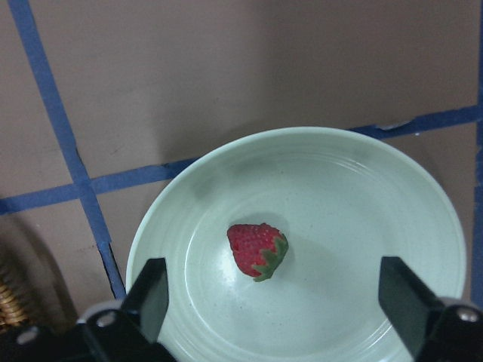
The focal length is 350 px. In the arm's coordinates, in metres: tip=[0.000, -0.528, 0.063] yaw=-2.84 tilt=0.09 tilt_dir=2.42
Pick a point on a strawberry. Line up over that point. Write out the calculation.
Strawberry: pixel (259, 246)
Where the gripper would land: (266, 230)
Gap right in the image ≈ -0.005 m
Gap up in the image ≈ -0.007 m
Image right, in the arm's axes = (cos(yaw), sin(yaw)) = (cos(-2.84), sin(-2.84)) = (-0.955, -0.297)
Image up, in the arm's axes = (-sin(yaw), cos(yaw)) = (0.297, -0.955)
Move = gap right × image right + gap up × image up = -0.005 × (-0.955, -0.297) + (-0.007) × (0.297, -0.955) = (0.003, 0.008) m
New position = tip + move = (0.000, -0.528) + (0.003, 0.008) = (0.003, -0.520) m
Length of the move = √(0.003² + 0.008²) = 0.009 m
Lined up already (within 0.02 m)? 0.009 < 0.02, so yes
